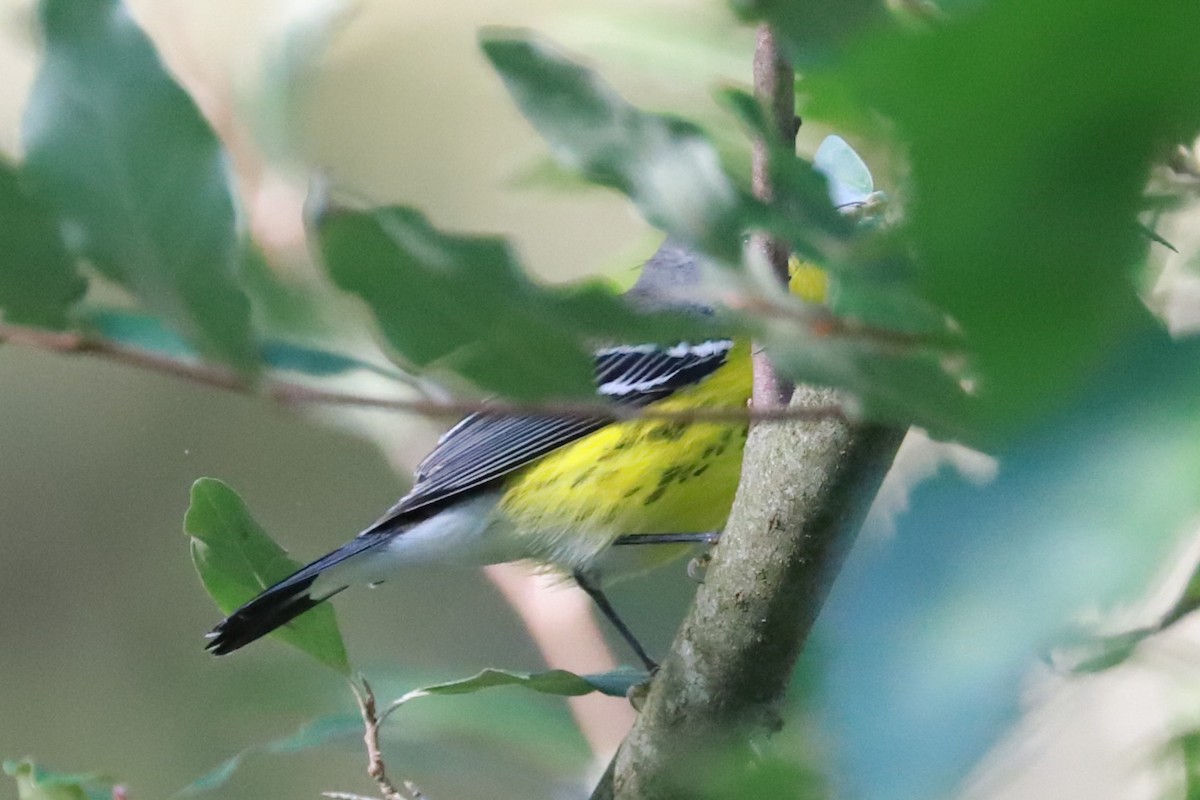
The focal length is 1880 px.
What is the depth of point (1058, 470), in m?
0.12
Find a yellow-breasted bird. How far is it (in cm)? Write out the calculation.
Position in the image: (558, 480)
Opposite edges: (208, 648), (750, 384)
Size in pixels = √((750 - 208)² + (648 - 384)²) = 603 px
Physical size ≈ 9.2 cm
Depth = focal length · physical size / size in pixels = 1880 · 9.2 / 603 = 28.7 cm
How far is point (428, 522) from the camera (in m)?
0.29
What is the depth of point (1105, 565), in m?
0.12
